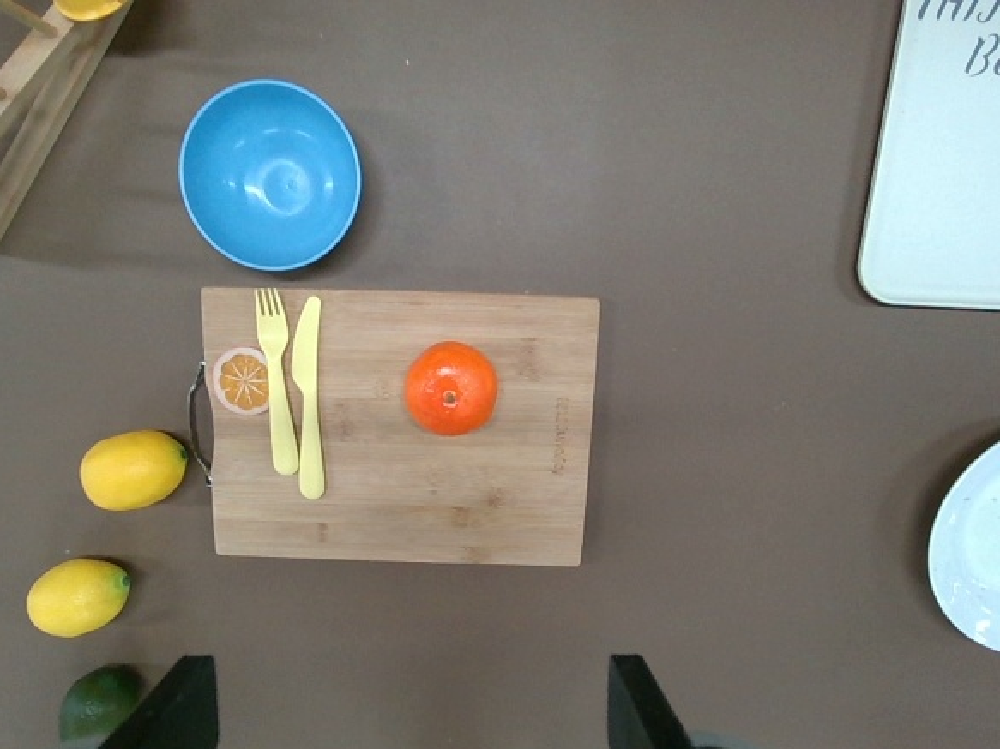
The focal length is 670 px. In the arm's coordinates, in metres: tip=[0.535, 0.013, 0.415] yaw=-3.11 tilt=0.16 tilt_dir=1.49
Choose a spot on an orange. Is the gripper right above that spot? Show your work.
Orange: pixel (453, 381)
Where the gripper would land: (451, 385)
Offset right in the picture ≈ 0.001 m
Offset up in the picture ≈ 0.004 m
Picture right, in the arm's axes = (cos(yaw), sin(yaw)) = (cos(-3.11), sin(-3.11)) = (-1.000, -0.032)
Picture up, in the arm's axes = (-sin(yaw), cos(yaw)) = (0.032, -1.000)
Move = offset right × picture right + offset up × picture up = 0.001 × (-1.000, -0.032) + 0.004 × (0.032, -1.000) = (-0.001, -0.004) m
Target = tip + move = (0.535, 0.013) + (-0.001, -0.004) = (0.534, 0.009) m
Length of the move = √((-0.001)² + (-0.004)²) = 0.004 m
Lined up (within 0.02 m)? 0.004 < 0.02, so yes
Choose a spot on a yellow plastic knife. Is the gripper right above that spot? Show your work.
Yellow plastic knife: pixel (304, 355)
Where the gripper would land: (451, 385)
Offset right in the picture ≈ -0.124 m
Offset up in the picture ≈ 0.017 m
Picture right, in the arm's axes = (cos(yaw), sin(yaw)) = (cos(-3.11), sin(-3.11)) = (-1.000, -0.032)
Picture up, in the arm's axes = (-sin(yaw), cos(yaw)) = (0.032, -1.000)
Move = offset right × picture right + offset up × picture up = -0.124 × (-1.000, -0.032) + 0.017 × (0.032, -1.000) = (0.125, -0.013) m
Target = tip + move = (0.535, 0.013) + (0.125, -0.013) = (0.660, 0.000) m
Length of the move = √(0.125² + (-0.013)²) = 0.126 m
Lined up (within 0.02 m)? 0.126 ≥ 0.02, so no
